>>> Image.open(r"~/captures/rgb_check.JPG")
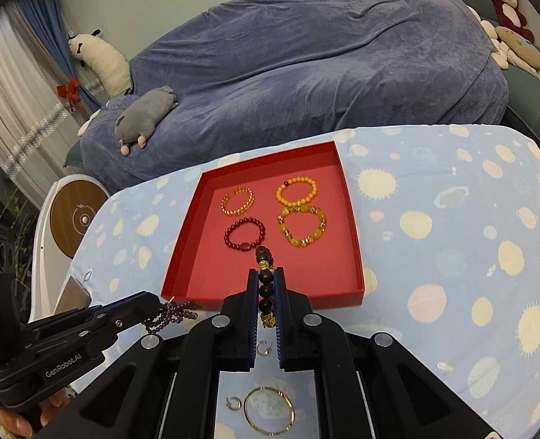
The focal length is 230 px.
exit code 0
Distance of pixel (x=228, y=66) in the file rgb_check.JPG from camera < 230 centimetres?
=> Yep
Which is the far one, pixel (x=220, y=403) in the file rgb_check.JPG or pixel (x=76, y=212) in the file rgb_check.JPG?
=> Pixel (x=76, y=212) in the file rgb_check.JPG
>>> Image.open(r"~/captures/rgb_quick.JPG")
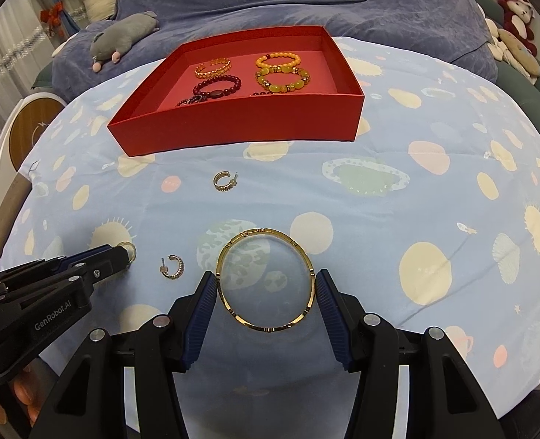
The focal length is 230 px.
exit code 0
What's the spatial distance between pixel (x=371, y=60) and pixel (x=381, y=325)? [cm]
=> 38.2 centimetres
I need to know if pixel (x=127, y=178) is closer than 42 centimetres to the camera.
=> Yep
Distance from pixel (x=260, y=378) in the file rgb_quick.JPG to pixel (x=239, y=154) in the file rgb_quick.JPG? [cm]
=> 17.3 centimetres
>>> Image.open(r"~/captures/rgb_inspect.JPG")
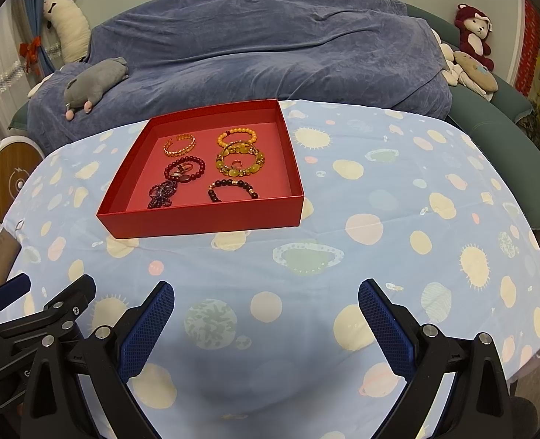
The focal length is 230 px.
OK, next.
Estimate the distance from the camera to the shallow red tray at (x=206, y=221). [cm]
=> 23.8 centimetres
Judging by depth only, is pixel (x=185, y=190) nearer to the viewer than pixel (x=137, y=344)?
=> Nope
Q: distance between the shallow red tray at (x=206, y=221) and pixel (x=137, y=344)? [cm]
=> 17.7 centimetres
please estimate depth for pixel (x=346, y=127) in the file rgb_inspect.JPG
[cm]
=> 39.4 centimetres
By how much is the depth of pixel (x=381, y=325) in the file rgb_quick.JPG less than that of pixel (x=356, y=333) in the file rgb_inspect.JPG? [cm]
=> 11.1 centimetres
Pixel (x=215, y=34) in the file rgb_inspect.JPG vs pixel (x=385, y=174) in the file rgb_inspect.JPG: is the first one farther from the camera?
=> Yep
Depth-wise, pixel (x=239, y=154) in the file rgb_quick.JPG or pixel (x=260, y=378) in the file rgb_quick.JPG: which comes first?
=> Pixel (x=260, y=378) in the file rgb_quick.JPG
